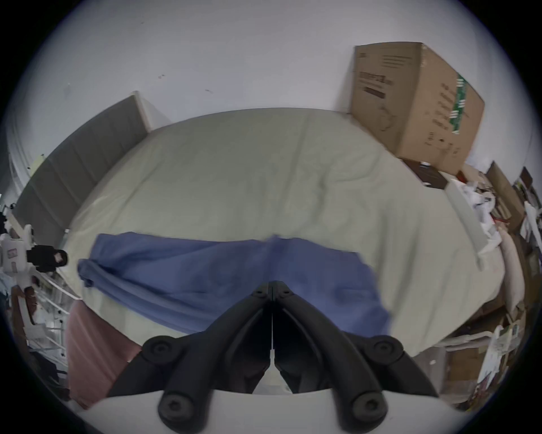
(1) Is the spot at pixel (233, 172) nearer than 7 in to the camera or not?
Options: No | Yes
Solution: No
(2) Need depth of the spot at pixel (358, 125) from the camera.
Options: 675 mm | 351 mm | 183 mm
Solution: 675 mm
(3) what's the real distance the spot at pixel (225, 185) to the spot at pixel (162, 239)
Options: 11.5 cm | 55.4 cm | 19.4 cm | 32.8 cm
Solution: 19.4 cm
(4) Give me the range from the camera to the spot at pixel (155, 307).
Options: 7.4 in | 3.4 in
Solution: 7.4 in
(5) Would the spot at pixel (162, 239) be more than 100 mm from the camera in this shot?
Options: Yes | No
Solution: Yes
